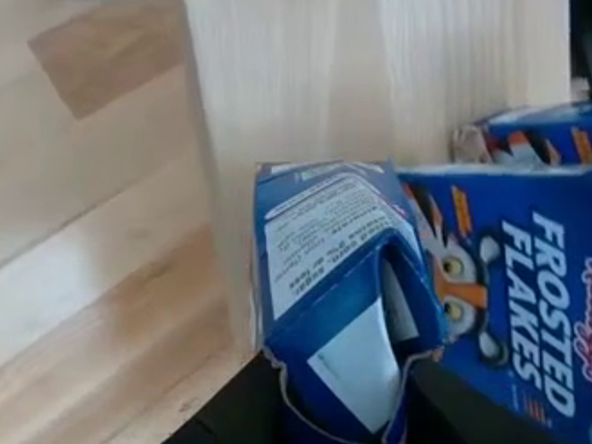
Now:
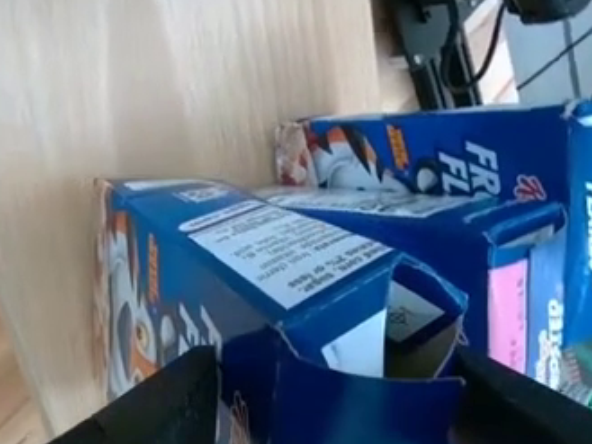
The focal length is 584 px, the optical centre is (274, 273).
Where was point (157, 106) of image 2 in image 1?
[367, 93]
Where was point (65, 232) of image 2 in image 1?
hidden
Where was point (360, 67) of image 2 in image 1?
[553, 75]
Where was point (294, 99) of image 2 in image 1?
[485, 104]
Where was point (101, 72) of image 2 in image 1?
[326, 60]
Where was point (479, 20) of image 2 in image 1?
out of view
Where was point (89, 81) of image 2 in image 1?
[316, 67]
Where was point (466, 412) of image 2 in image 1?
on the gripper
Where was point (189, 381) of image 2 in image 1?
on the gripper
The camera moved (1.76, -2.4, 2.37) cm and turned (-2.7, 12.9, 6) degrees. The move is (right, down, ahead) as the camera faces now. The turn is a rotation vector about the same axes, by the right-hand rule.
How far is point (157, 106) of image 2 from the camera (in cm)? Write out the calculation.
Match in image 1: (367, 93)
Lens distortion: small
Without the rotation = (367, 93) rotated by (2.7, -12.9, -6) degrees = (214, 62)
Shift in x = 214 - 157 = 57 px
Pixels from centre = 214 - 274 = -60 px
Depth = (focal length * move right - pixels from centre * move ahead) / shift = (584 * 1.76 - (-60) * 2.37) / 57 = (1027.84 - (-142.2)) / 57 = 1170.04 / 57 = 20.5 cm
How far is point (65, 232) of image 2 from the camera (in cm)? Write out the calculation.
Match in image 1: hidden, so can't triangulate
Estimated depth ≈ 18.4 cm
